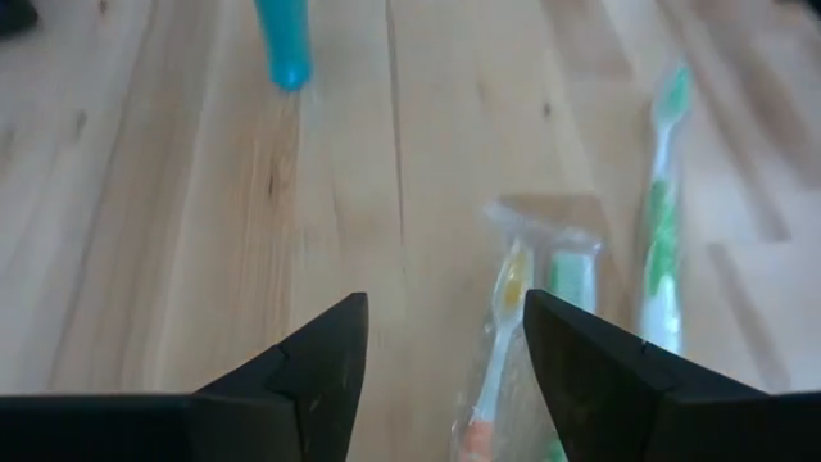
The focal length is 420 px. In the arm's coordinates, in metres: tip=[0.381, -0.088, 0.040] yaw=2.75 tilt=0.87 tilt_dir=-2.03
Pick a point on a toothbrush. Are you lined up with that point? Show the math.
Toothbrush: pixel (515, 281)
Spot straight below the gripper: (431, 352)
Gap right in the image ≈ 0.033 m
Gap up in the image ≈ 0.029 m
Image right, in the arm's axes = (cos(yaw), sin(yaw)) = (cos(2.75), sin(2.75)) = (-0.924, 0.382)
Image up, in the arm's axes = (-sin(yaw), cos(yaw)) = (-0.382, -0.924)
Move = gap right * image right + gap up * image up = 0.033 * (-0.924, 0.382) + 0.029 * (-0.382, -0.924) = (-0.042, -0.014) m
Target = tip + move = (0.381, -0.088) + (-0.042, -0.014) = (0.339, -0.102) m
Length of the move = sqrt((-0.042)^2 + (-0.014)^2) = 0.044 m
Lined up (within 0.02 m)? 0.044 >= 0.02, so no
